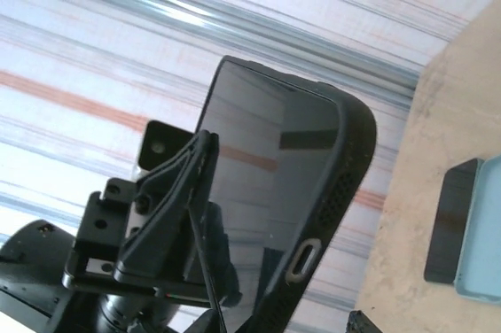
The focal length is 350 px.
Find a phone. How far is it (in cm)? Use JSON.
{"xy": [298, 137], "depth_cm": 8.6}
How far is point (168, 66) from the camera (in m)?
0.718
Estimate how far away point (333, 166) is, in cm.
7.0
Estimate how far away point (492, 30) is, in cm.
46.9
